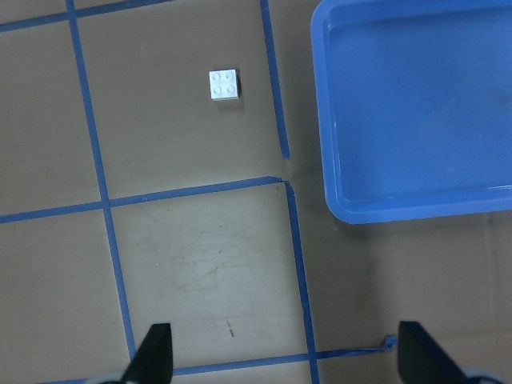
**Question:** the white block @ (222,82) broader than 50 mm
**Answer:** nope

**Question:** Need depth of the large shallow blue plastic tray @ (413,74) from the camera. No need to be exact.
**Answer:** approximately 451 mm

